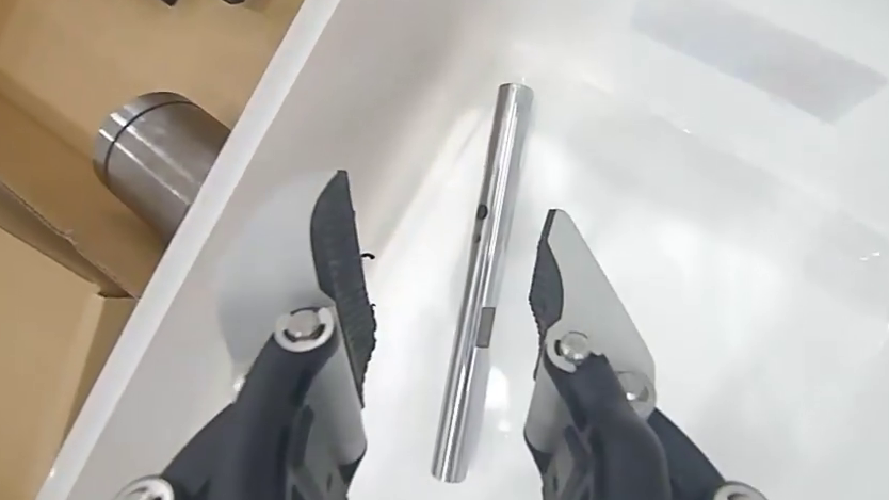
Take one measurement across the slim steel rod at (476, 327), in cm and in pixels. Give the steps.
Real size ≈ 15.7 cm
Opposite edges: (449, 482), (520, 84)
Size in the image = √((520 - 449)² + (482 - 84)²) = 404 px
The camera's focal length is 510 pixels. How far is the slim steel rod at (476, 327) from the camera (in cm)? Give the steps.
Depth = focal length × real size / size in the image = 510 × 15.7 / 404 = 19.8 cm
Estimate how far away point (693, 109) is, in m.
0.184
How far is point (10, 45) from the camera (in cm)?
29.4
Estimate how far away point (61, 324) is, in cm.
26.3
